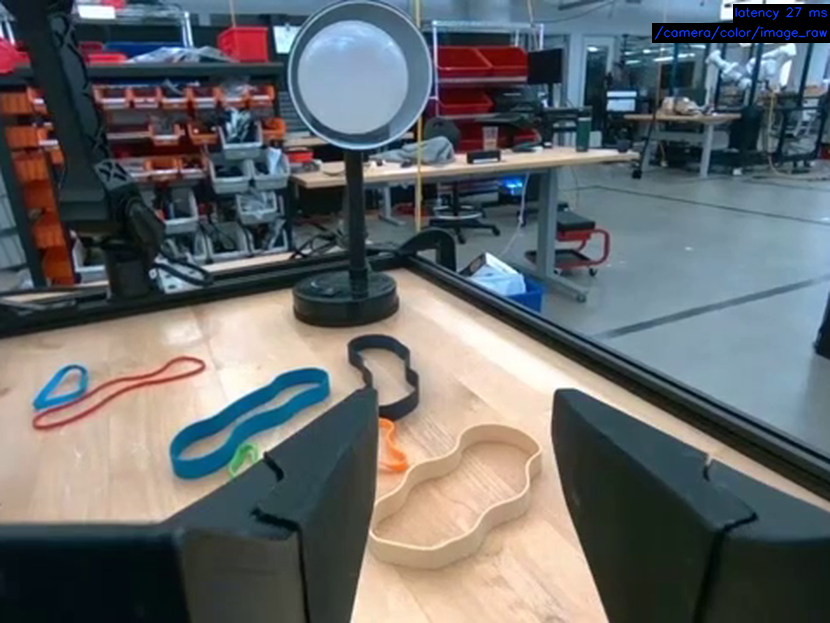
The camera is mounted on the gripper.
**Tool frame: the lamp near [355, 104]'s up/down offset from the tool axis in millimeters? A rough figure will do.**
54 millimeters up

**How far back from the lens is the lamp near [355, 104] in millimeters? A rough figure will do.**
489 millimeters

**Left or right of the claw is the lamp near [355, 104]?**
Left

